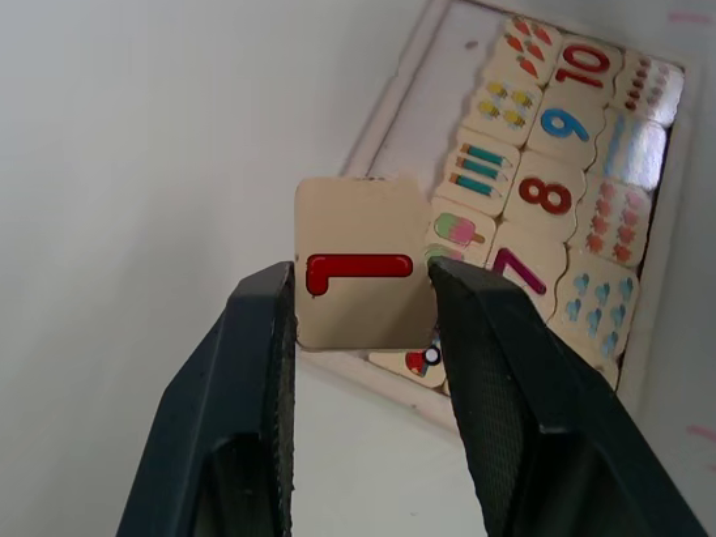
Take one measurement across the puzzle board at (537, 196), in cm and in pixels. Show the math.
Real size ≈ 12.9 cm
Edges: (360, 140), (668, 238)
Apparent size = √((668 − 360)² + (238 − 140)²) = 323 px
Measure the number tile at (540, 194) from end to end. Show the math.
Real size ≈ 2.5 cm
Edges: (513, 186), (575, 206)
Apparent size = √((575 − 513)² + (206 − 186)²) = 65 px
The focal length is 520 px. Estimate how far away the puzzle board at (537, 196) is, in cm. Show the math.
Depth = focal length × real size / apparent size = 520 × 12.9 / 323 = 20.8 cm
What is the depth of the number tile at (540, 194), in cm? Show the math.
Depth = focal length × real size / apparent size = 520 × 2.5 / 65 = 20.0 cm
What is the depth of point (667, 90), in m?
0.23
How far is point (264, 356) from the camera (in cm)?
6.7
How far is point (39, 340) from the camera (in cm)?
18.6
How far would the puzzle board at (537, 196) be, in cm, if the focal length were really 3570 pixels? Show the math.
Depth = focal length × real size / apparent size = 3570 × 12.9 / 323 = 142.6 cm
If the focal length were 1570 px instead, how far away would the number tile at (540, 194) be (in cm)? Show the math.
Depth = focal length × real size / apparent size = 1570 × 2.5 / 65 = 60.4 cm
